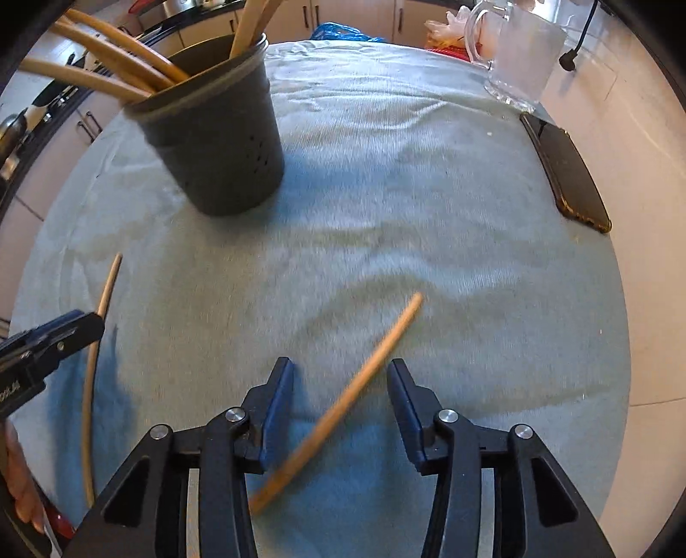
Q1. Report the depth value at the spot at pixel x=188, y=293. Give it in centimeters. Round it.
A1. About 14 cm from the camera.

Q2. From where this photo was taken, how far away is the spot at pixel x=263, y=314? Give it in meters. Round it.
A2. I'd estimate 0.14 m.

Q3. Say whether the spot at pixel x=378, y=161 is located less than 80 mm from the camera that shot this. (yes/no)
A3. no

